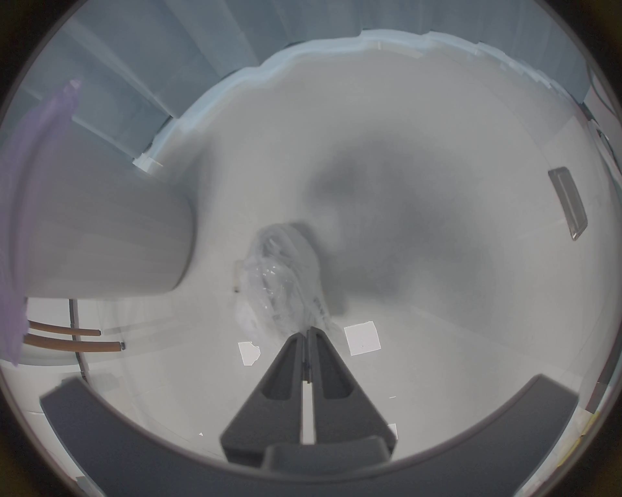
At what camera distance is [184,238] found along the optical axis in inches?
7.83

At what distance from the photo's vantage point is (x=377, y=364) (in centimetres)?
12.1

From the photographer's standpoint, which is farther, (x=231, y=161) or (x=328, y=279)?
(x=231, y=161)

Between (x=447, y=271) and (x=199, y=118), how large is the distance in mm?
546

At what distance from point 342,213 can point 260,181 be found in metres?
0.114

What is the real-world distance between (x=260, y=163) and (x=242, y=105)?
18.9 cm

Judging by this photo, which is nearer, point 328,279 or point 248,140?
point 328,279

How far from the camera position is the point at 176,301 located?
8.04 inches

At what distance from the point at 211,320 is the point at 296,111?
0.314m

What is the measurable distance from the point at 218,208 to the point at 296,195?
11.7 cm

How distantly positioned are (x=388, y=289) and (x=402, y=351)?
0.187 feet

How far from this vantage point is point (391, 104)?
0.169 meters

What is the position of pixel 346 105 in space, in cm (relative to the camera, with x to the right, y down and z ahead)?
(5.1, -20.0, 18.7)

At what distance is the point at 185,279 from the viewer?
0.676 ft

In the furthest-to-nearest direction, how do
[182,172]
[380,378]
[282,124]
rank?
[182,172] > [282,124] > [380,378]

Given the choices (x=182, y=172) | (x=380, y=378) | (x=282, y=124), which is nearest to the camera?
(x=380, y=378)

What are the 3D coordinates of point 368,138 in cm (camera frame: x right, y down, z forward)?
(6.9, -12.8, 16.8)

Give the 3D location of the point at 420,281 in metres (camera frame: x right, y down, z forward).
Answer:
(0.096, 0.028, 0.128)

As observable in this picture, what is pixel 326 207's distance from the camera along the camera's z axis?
16.6cm

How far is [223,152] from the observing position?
23.6cm

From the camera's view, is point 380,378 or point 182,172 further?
point 182,172

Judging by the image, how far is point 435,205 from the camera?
0.437 feet

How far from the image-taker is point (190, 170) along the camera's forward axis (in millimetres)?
257
